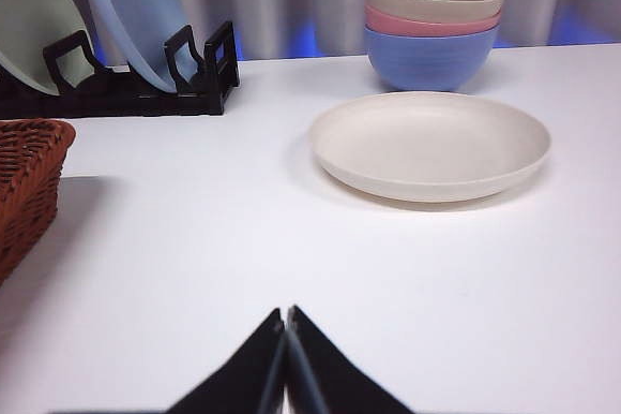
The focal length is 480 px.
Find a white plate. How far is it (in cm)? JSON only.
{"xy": [412, 147], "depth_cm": 45.2}
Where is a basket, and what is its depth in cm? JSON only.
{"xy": [3, 164], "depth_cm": 38.8}
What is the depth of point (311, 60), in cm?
73.8
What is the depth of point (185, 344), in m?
0.272
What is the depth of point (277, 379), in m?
0.104
